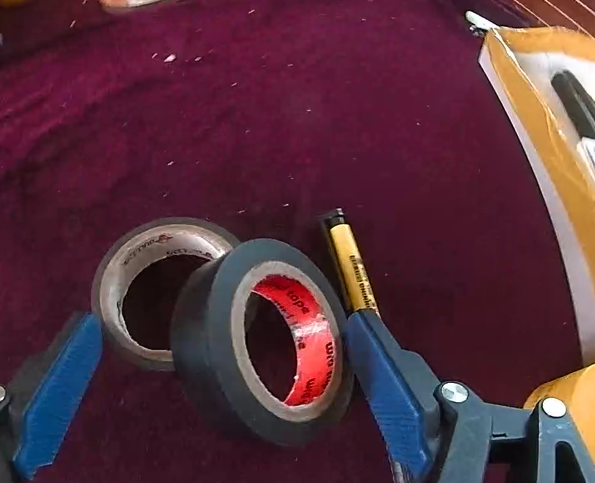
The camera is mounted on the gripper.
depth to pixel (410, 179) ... 180mm
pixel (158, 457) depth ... 109mm
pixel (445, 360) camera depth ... 138mm
